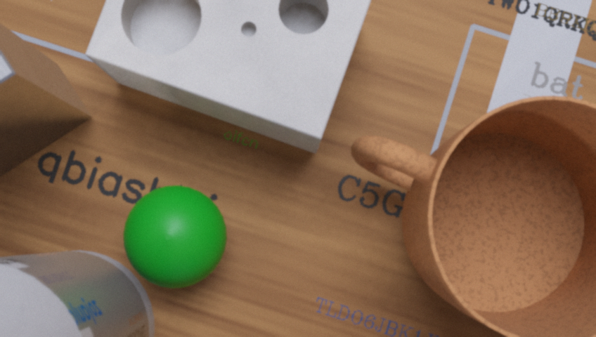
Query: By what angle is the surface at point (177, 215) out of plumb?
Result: 66°
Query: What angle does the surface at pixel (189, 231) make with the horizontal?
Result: 23°
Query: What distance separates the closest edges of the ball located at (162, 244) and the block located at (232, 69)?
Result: 3 centimetres
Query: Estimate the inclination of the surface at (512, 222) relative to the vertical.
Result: 90°
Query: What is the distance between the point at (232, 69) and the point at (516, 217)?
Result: 15 centimetres
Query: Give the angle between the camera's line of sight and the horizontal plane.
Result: 86°
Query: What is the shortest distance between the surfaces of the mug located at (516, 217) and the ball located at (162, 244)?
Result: 6 centimetres
